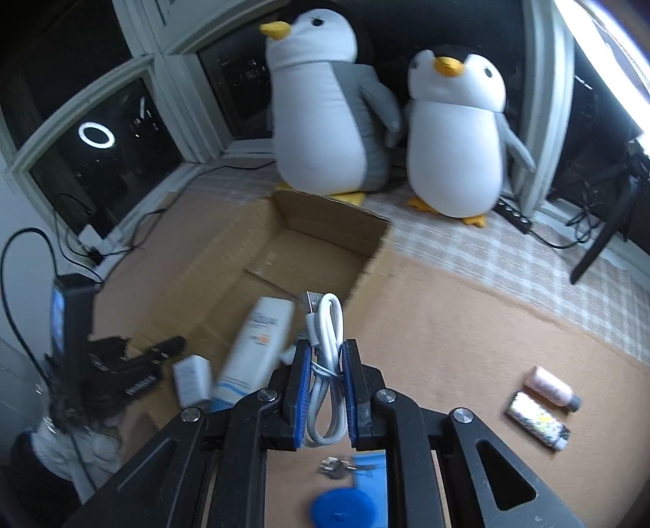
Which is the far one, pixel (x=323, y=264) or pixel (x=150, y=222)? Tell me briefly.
Between pixel (x=323, y=264) and pixel (x=150, y=222), the one lying at greater depth is pixel (x=150, y=222).
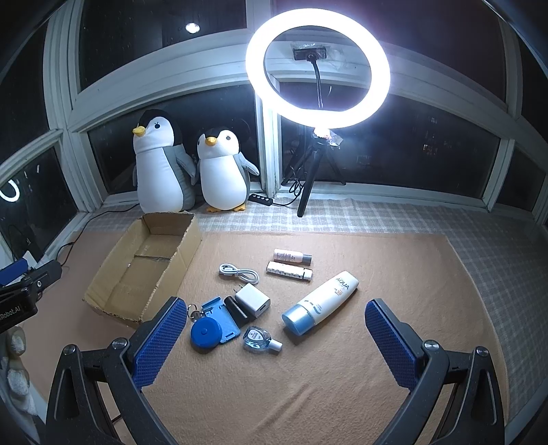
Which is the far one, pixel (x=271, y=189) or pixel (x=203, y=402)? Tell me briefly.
Between pixel (x=271, y=189) and pixel (x=203, y=402), the one lying at greater depth is pixel (x=271, y=189).
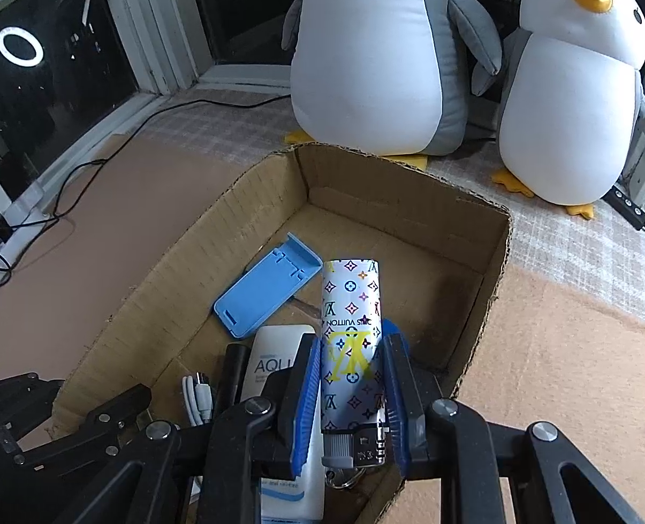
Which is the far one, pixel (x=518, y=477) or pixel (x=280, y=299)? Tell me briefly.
Between pixel (x=518, y=477) and pixel (x=280, y=299), the one lying at greater depth is pixel (x=280, y=299).
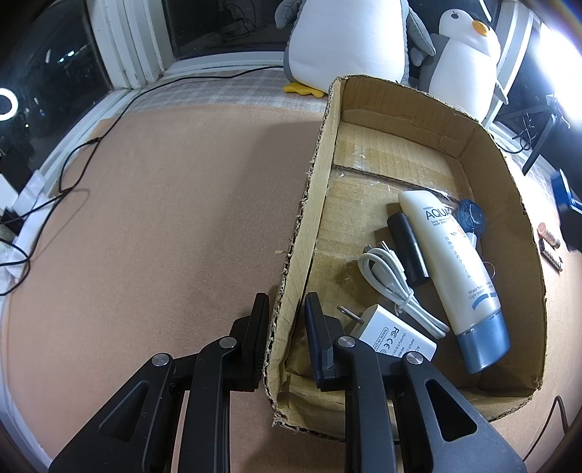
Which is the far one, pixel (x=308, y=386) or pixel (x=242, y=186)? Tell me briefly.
Between pixel (x=308, y=386) and pixel (x=242, y=186), the one lying at greater depth is pixel (x=242, y=186).
